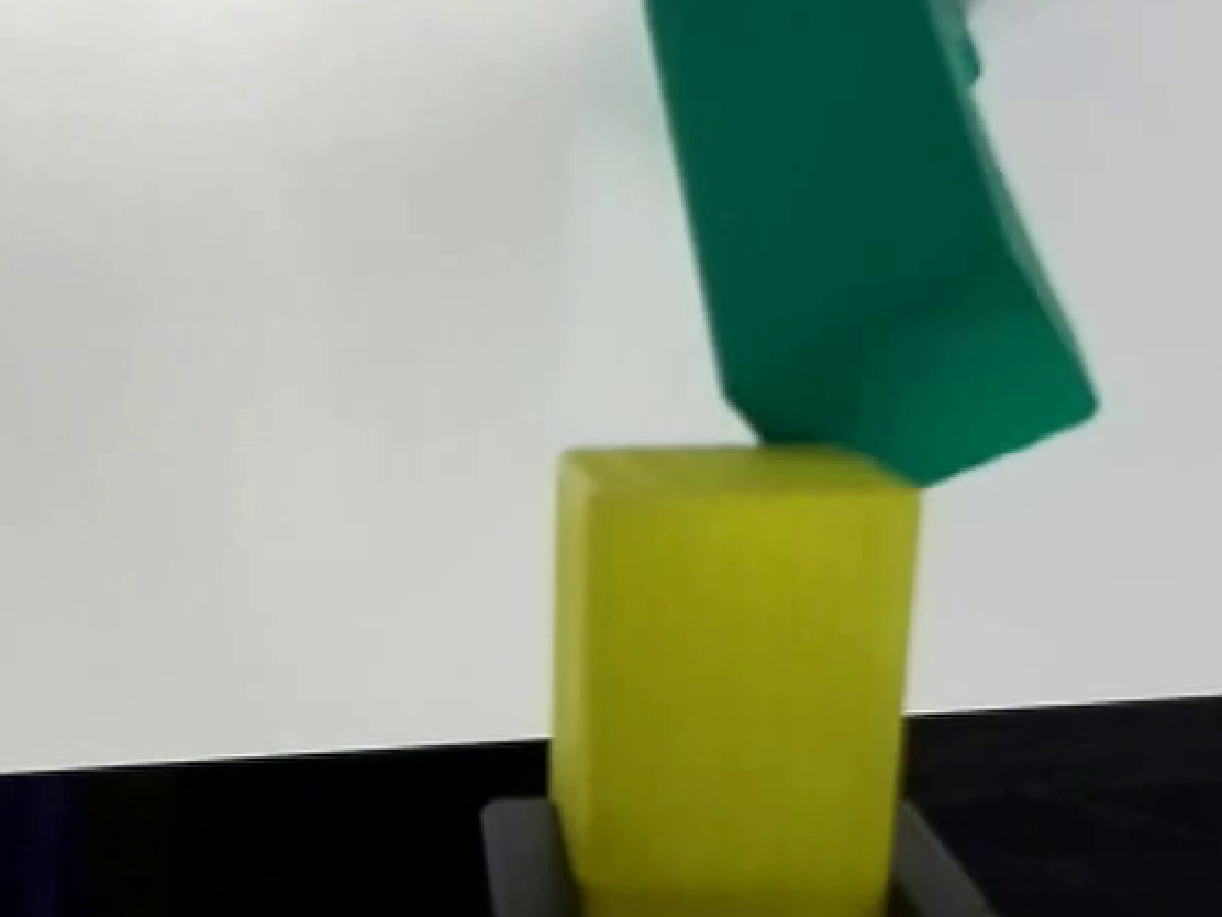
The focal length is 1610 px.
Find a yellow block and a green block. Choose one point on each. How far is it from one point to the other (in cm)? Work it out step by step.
Yellow block: pixel (748, 726), depth ≈ 14.4 cm
Green block: pixel (820, 177), depth ≈ 16.2 cm
Difference across the image ≈ 5.6 cm
Depth difference = 16.2 − 14.4 = 1.8 cm
Straight-line distance = √(difference across the image² + depth difference²) = √(5.6² + 1.8²) = 5.9 cm
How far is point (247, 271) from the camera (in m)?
0.223
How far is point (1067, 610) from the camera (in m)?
0.315
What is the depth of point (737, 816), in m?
0.146
